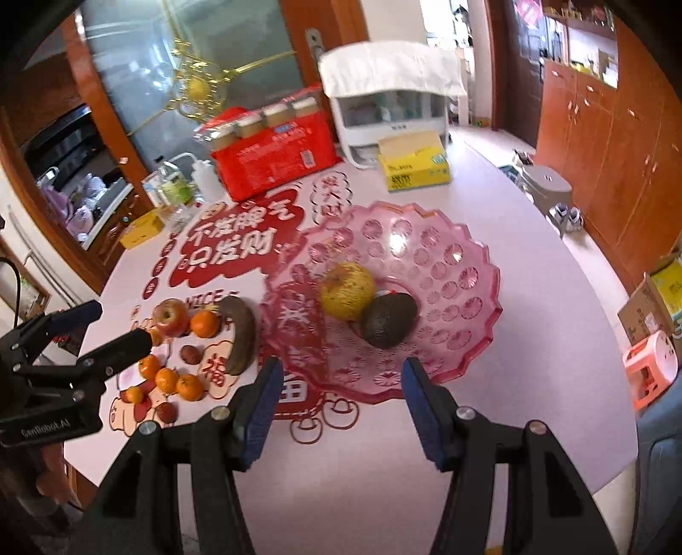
Input: If this image were split down the middle into two tiles, which tile would hold the red apple located at <171, 316>, left or right?
Output: left
Input: If the red apple located at <171, 316> had been mistakenly moved to exactly where the yellow pear located at <348, 290> is, which way would it need to go back in the image, left or right?
Output: left
